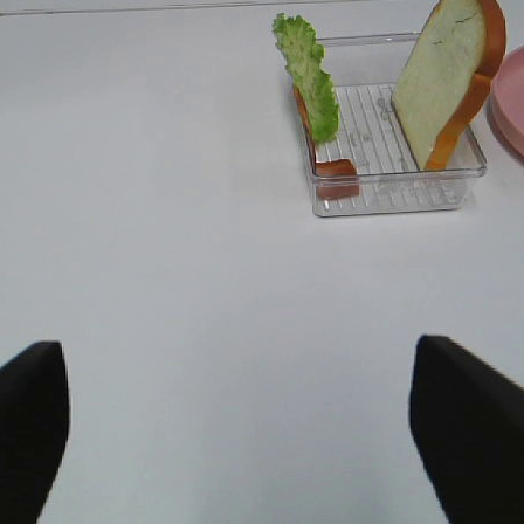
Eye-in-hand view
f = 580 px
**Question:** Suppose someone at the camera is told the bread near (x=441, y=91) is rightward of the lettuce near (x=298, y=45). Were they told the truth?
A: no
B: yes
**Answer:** B

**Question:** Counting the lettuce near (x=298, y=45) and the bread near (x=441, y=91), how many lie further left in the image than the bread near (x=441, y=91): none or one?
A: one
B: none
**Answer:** A

